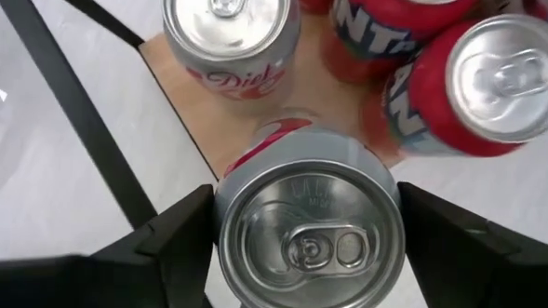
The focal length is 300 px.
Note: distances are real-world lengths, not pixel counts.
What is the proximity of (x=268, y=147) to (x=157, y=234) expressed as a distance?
45mm

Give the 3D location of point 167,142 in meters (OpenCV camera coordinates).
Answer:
(-0.104, -0.011, 0.294)

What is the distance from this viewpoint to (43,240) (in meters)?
0.295

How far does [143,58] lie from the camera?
0.819ft

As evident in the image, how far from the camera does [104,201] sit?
294 mm

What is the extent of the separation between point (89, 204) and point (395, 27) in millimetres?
302

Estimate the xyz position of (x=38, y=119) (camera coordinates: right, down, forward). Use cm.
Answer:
(-23.2, -3.4, 29.7)

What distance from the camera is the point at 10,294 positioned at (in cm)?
3.7

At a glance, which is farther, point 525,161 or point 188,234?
point 525,161

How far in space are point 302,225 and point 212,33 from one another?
92 mm

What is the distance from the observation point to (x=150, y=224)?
76mm

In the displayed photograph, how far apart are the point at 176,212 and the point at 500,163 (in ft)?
1.059

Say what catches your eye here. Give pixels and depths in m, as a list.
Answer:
- silver can (227, 32): 0.133 m

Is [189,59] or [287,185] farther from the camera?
[189,59]

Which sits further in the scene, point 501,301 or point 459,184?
point 459,184

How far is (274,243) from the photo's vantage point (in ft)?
0.304

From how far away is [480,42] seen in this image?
0.129 m

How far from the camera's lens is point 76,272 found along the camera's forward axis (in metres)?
0.042
